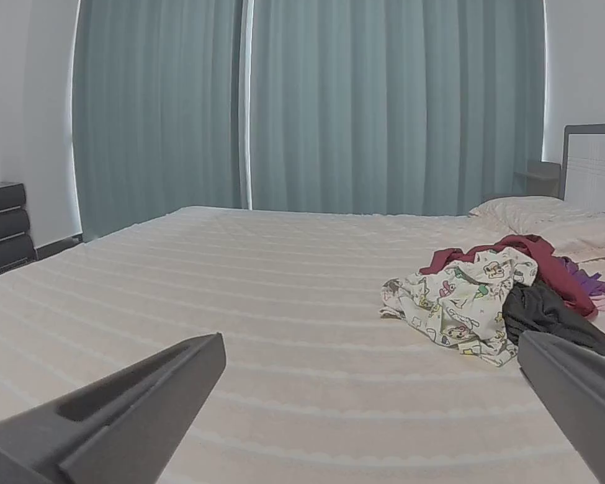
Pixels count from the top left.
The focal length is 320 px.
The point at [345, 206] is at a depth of 1.88 m.
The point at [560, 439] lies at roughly 0.31 m from the camera.
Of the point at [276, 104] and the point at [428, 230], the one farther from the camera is the point at [276, 104].
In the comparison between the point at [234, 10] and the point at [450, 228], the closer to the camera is the point at [450, 228].
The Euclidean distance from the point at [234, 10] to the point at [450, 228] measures 1.78 m.
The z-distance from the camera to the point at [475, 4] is 1.31 m.
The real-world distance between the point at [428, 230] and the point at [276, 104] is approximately 1.17 m.
